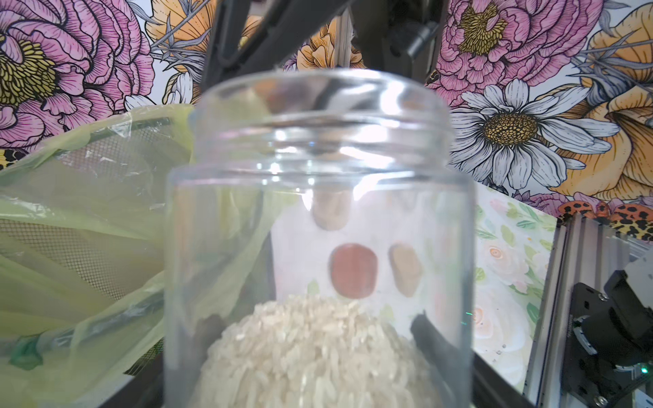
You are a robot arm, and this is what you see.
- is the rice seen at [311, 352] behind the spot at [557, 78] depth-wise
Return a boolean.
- False
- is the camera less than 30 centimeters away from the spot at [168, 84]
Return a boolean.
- False
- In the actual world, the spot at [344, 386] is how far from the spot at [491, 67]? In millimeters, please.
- The distance is about 703 millimeters.
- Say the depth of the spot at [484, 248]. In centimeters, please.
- Its depth is about 47.6 centimeters.
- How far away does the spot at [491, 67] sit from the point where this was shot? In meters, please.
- That's 0.536 meters.
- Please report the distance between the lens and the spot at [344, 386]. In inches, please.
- Depth: 2.3 inches.
